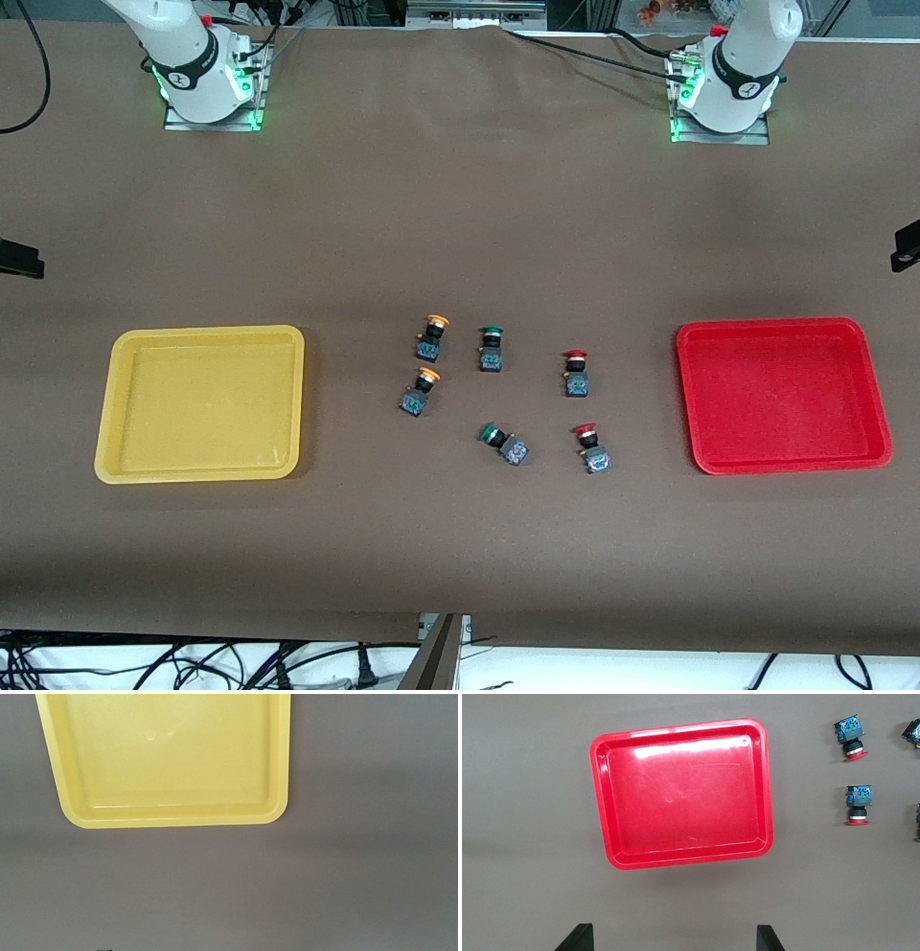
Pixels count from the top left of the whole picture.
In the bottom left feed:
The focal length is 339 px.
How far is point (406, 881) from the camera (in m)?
0.575
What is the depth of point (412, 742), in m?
0.489
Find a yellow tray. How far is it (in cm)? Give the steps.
Position in the image: (48, 730)
Endpoints: (43, 727), (290, 727)
Size in pixels = 290 - 43 = 247 px
Physical size ~ 33.4 cm
Distance from the camera = focal length * physical size / size in pixels = 339 * 33.4 / 247 = 45.8 cm
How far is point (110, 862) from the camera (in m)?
0.559
